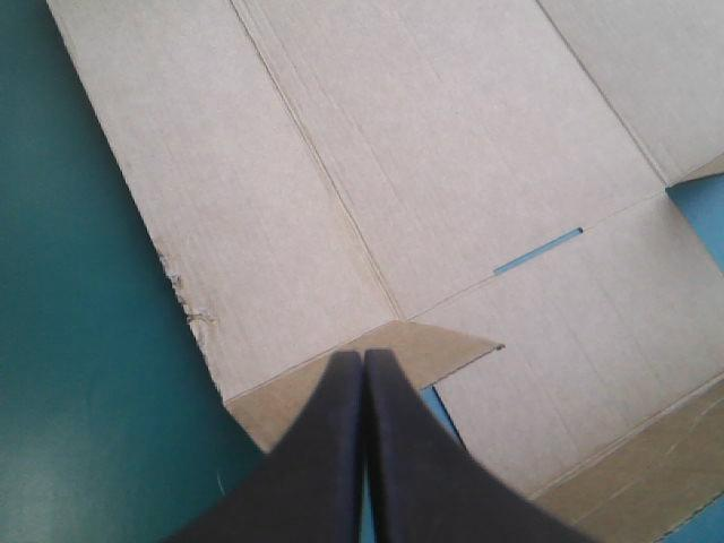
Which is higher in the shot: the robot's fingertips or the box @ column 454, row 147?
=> The box @ column 454, row 147
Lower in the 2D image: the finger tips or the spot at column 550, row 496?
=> The spot at column 550, row 496
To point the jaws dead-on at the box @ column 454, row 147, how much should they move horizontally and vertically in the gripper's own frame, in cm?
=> Right 5.5 cm; up 1.0 cm
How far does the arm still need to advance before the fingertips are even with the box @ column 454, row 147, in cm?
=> Roughly 21.7 cm
